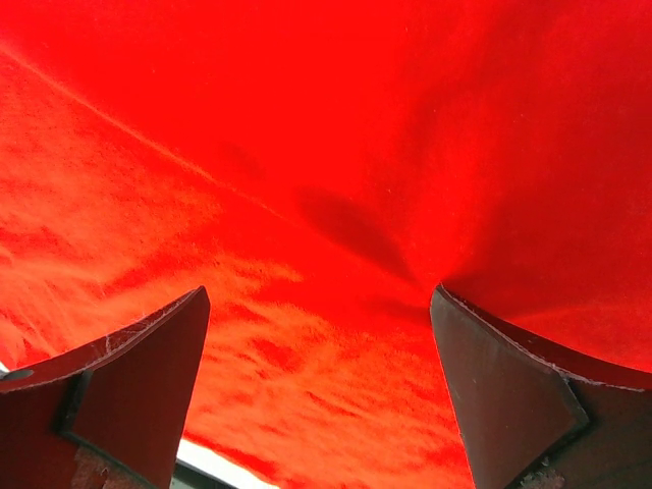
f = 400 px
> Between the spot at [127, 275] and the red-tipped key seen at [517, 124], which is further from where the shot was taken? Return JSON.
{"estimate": null}
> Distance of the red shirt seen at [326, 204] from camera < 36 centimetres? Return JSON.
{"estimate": true}
